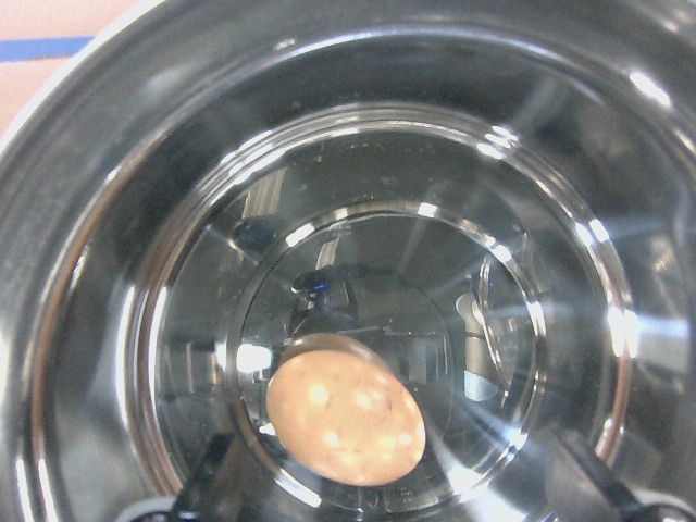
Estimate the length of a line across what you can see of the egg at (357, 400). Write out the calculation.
True size ~ 4.6 cm
Endpoints: (299, 460), (389, 369)
Apparent size = sqrt((389 - 299)**2 + (460 - 369)**2) = 128 px
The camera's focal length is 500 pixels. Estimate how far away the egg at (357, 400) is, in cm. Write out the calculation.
Distance = focal length * true size / apparent size = 500 * 4.6 / 128 = 18.0 cm
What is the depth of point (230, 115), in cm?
15.0
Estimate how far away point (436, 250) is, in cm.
21.6
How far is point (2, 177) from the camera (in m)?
0.103
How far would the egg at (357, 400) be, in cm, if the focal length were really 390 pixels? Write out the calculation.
Distance = focal length * true size / apparent size = 390 * 4.6 / 128 = 14.0 cm
